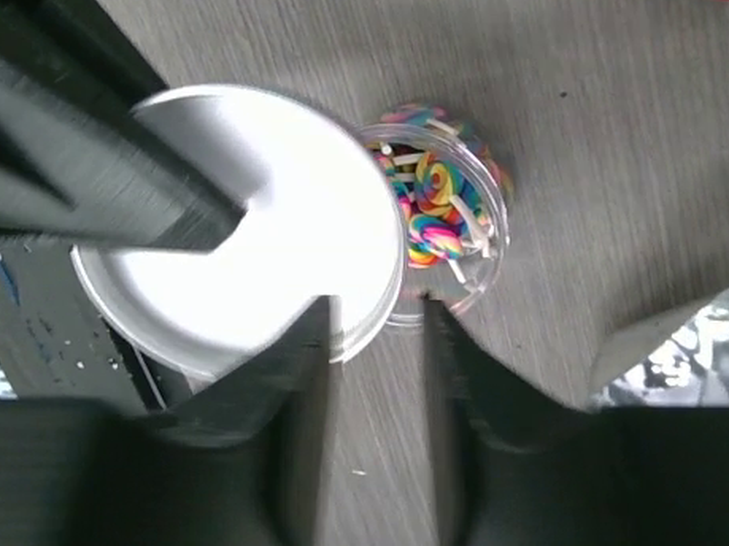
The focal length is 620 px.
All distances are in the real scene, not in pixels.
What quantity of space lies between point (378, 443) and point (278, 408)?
30.2cm

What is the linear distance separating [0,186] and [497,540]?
0.126 meters

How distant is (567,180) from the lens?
0.264 metres

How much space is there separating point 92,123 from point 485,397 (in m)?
0.097

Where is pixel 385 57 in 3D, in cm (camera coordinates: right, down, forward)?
(0.9, -9.3, 26.5)

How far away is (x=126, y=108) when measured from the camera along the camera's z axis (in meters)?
0.136

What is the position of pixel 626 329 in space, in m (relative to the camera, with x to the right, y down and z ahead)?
(0.120, 0.026, 0.281)

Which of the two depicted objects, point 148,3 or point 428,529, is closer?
point 148,3

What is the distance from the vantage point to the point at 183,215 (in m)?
0.142

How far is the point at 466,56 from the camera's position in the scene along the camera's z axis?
0.832 feet

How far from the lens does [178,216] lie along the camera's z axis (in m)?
0.142

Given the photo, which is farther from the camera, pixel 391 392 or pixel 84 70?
pixel 391 392

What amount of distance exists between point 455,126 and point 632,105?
0.072 meters

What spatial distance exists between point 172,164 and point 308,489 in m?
0.076

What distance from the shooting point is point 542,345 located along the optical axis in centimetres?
30.6

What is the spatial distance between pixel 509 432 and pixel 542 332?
0.245 m

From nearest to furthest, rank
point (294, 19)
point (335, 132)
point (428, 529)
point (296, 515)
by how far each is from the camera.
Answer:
1. point (296, 515)
2. point (335, 132)
3. point (294, 19)
4. point (428, 529)

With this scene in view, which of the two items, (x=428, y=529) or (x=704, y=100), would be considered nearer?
(x=704, y=100)

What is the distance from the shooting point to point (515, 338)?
30.9 cm

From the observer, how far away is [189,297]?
0.171 meters

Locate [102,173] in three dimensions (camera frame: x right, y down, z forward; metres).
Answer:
(-0.057, -0.022, 0.136)

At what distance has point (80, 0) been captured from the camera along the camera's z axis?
15.2 centimetres

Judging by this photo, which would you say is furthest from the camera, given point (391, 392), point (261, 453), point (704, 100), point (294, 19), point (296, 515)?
point (391, 392)
